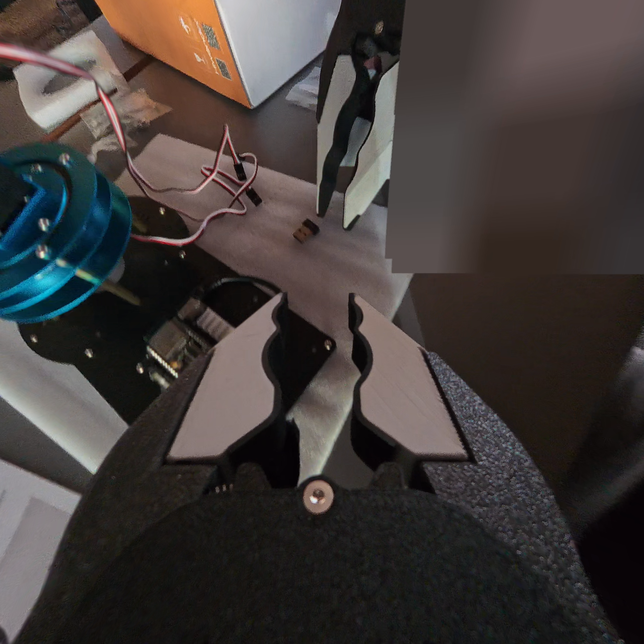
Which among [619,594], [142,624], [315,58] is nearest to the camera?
[142,624]

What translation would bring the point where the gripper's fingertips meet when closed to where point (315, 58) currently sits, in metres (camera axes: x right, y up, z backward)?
(-0.008, 0.291, -0.160)

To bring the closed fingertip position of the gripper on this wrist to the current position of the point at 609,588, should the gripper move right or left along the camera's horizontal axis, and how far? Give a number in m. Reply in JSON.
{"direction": "right", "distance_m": 0.215}

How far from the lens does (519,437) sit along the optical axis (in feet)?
0.541

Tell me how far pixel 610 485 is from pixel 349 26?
0.434m

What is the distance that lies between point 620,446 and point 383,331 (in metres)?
0.334

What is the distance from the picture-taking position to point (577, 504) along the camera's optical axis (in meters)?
0.247

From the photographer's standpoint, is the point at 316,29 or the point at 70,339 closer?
the point at 70,339

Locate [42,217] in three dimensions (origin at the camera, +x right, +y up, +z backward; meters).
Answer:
(-0.167, 0.063, -0.162)

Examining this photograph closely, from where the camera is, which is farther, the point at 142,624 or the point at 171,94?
the point at 171,94

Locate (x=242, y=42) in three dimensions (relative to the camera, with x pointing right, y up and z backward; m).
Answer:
(-0.073, 0.255, -0.246)

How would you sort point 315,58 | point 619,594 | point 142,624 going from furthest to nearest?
point 315,58 > point 619,594 > point 142,624

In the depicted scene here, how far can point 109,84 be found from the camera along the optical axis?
1.091 ft

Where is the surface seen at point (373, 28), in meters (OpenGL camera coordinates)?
(0.031, 0.176, -0.162)

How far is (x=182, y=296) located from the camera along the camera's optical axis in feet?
0.703

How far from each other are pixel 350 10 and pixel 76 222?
0.211 metres

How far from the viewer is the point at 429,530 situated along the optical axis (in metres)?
0.047

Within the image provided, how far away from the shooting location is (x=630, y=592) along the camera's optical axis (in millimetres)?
193

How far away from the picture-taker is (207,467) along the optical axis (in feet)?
0.198

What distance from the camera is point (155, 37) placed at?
311mm

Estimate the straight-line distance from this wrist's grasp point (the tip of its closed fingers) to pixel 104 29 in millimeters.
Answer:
578

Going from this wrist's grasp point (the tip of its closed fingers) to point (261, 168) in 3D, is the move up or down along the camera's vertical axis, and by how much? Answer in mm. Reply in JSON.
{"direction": "up", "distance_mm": 133}

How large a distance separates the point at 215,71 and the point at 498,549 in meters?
0.404

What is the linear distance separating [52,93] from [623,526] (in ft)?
2.553

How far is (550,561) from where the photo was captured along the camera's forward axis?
47 millimetres

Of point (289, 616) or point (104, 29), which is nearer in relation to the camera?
point (289, 616)

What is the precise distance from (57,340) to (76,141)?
26.0cm
